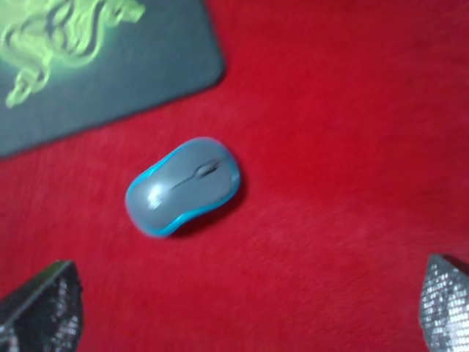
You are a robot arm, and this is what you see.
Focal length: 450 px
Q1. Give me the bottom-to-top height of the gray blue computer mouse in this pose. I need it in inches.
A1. I'd say 1.5 inches.

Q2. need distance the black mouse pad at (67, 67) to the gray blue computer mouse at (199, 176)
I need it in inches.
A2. Estimated: 6.6 inches.

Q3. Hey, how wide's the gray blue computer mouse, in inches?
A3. Close to 2.1 inches.

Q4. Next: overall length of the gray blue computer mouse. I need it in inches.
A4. Estimated 3.8 inches.

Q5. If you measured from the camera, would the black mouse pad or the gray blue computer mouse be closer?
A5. Pretty sure it's the gray blue computer mouse.

